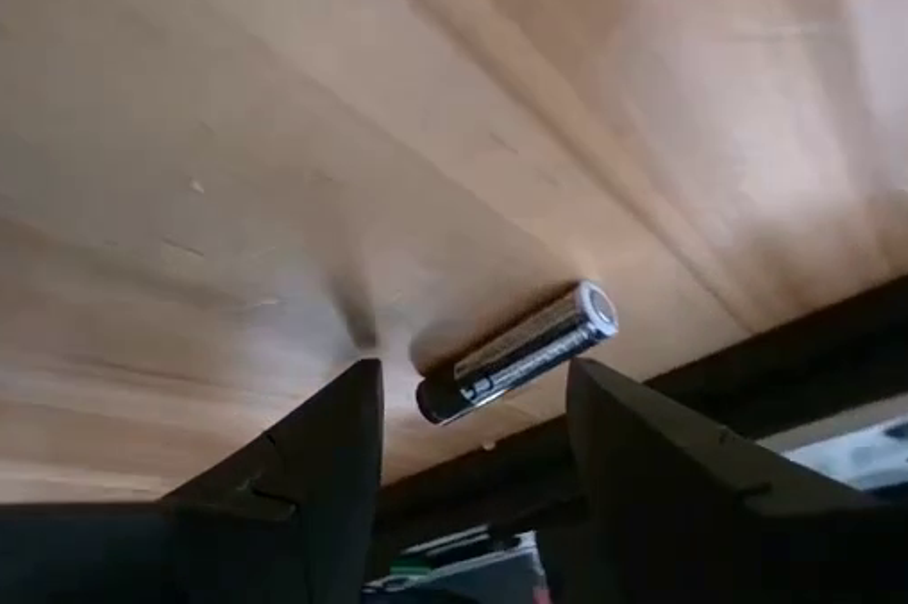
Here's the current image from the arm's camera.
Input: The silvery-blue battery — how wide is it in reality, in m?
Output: 0.010 m
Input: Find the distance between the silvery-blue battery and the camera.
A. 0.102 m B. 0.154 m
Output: A.
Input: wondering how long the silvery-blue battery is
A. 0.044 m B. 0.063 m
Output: A.
